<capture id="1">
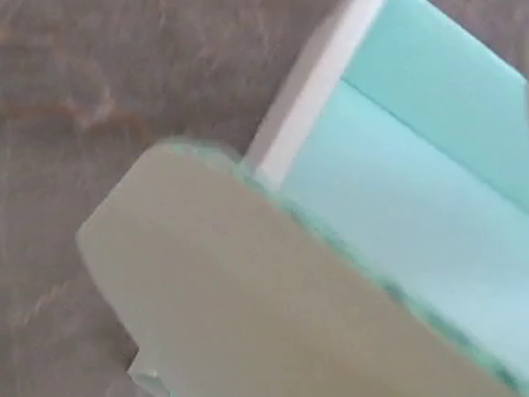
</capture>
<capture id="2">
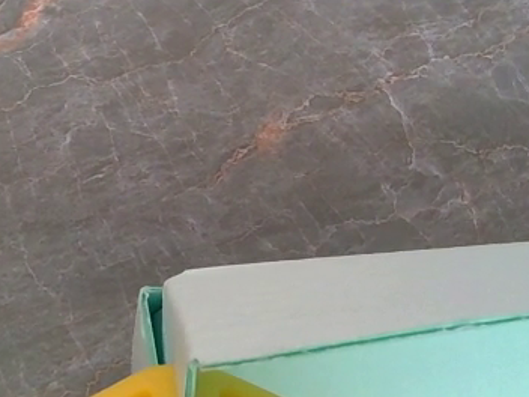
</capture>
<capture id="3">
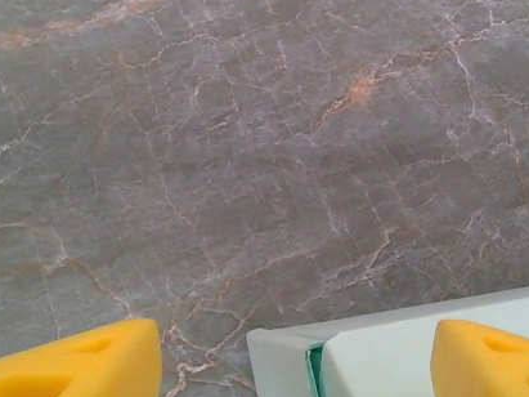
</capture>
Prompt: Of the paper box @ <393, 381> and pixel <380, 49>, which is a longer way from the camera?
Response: pixel <380, 49>

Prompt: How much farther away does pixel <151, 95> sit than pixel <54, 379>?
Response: 15.7 centimeters

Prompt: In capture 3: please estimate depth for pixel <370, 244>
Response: 23.3 centimeters

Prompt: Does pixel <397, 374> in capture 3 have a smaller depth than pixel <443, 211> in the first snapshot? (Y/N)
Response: Y

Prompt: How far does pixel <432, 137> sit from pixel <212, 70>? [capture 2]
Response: 9.9 centimeters

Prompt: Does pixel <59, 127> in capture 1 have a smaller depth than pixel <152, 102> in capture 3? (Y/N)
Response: Y

